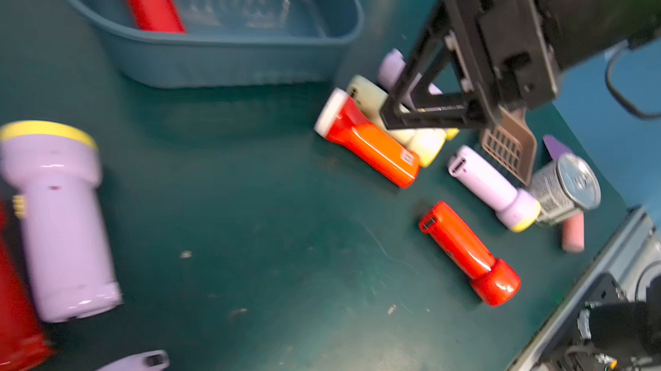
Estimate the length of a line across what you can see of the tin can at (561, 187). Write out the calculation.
Physical span ≈ 6.7 cm
Edges: (551, 162), (573, 215)
Apparent span = √((573 - 551)² + (215 - 162)²) = 57 px
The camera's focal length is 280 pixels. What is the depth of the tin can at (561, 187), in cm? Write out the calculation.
Depth = focal length × physical span / apparent span = 280 × 6.7 / 57 = 32.9 cm
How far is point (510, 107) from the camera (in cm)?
14.3
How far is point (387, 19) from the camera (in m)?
0.398
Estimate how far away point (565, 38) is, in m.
0.128
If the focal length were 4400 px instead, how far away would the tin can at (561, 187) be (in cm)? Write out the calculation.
Depth = focal length × physical span / apparent span = 4400 × 6.7 / 57 = 517.2 cm
